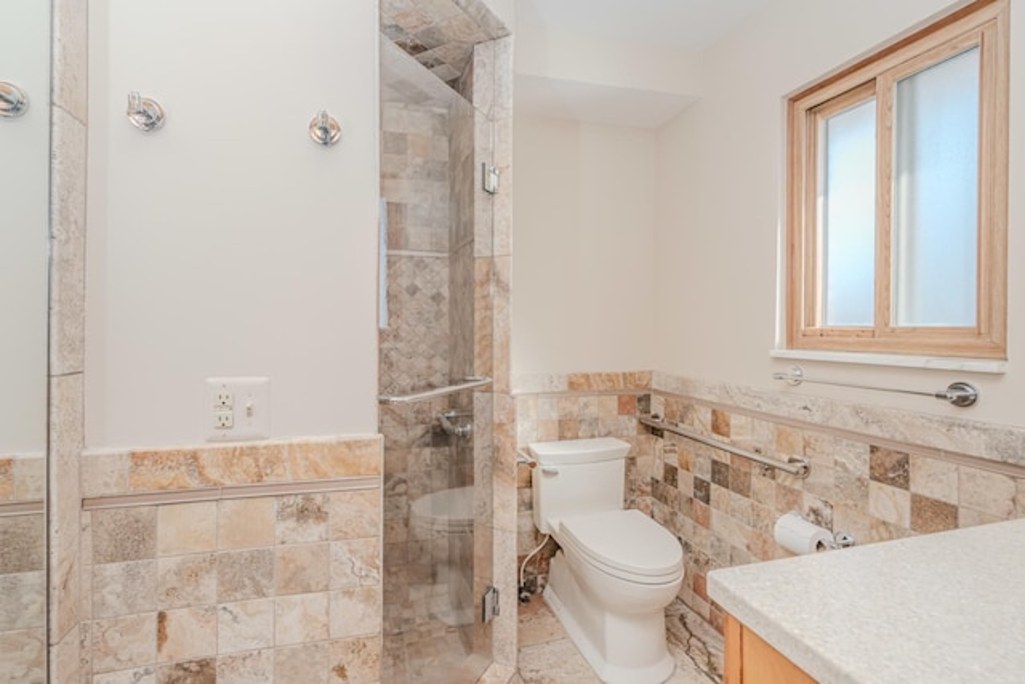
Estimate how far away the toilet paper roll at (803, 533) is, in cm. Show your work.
Edge pixels: (776, 519), (832, 549)
Physical size ≈ 20.4 cm
Size in the image = √((832 − 776)² + (549 − 519)²) = 64 px
Focal length ≈ 480 px
Distance = focal length × physical size ÷ size in the image = 480 × 20.4 ÷ 64 = 153.0 cm
